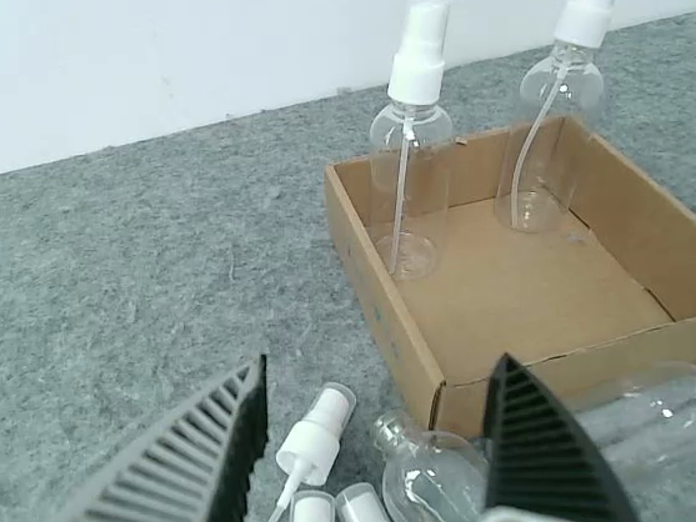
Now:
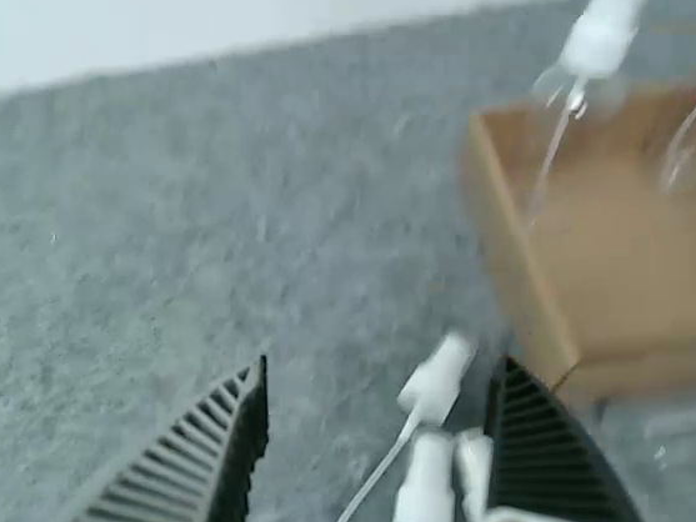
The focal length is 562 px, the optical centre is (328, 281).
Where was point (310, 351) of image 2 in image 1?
hidden
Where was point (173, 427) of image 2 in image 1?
on the gripper
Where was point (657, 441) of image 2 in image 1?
hidden
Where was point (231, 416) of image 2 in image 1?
on the gripper
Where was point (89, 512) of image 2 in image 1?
on the gripper
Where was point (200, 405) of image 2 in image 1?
on the gripper
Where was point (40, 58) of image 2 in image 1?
out of view
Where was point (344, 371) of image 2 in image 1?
hidden
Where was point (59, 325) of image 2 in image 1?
out of view
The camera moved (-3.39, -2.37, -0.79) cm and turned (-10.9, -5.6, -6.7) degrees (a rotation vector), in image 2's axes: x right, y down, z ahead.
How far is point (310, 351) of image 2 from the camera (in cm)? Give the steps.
In image 1: hidden, so can't triangulate
Estimated depth ≈ 26.7 cm
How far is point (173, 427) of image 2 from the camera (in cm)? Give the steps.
In image 1: it moves with the camera, so can't triangulate
Estimated depth ≈ 10.0 cm
